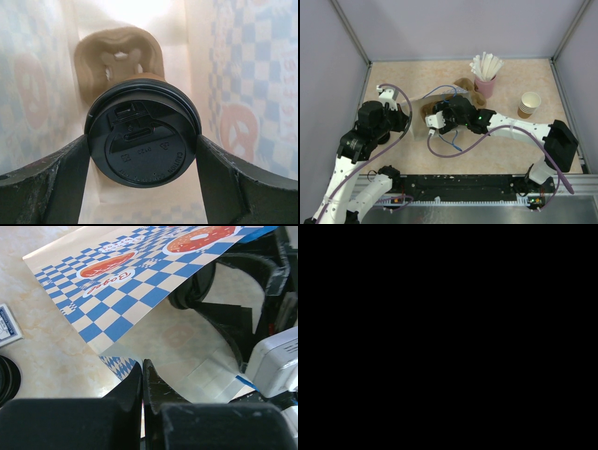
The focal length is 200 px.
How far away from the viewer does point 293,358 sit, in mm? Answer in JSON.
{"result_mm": 124}
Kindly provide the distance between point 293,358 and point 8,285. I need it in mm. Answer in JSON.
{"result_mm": 431}
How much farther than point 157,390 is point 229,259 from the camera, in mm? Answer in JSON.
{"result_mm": 106}
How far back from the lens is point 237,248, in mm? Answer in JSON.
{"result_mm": 192}
